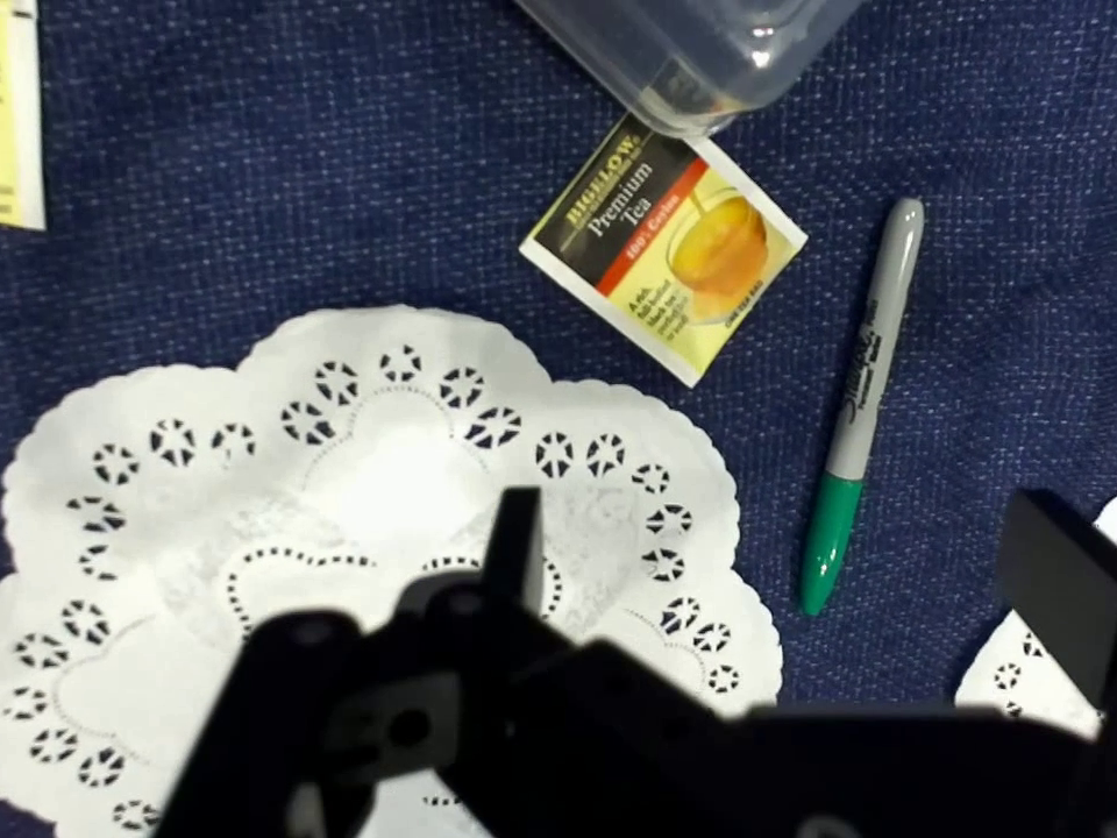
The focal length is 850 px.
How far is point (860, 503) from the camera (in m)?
0.28
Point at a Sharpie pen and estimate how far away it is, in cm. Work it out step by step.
Location: (866, 391)
Endpoints: (808, 615), (914, 198)
Apparent size = √((914 - 808)² + (615 - 198)²) = 430 px
Physical size ≈ 13.2 cm
Depth = focal length · physical size / apparent size = 850 · 13.2 / 430 = 26.1 cm
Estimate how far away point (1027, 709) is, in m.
0.32
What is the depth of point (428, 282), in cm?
22.9
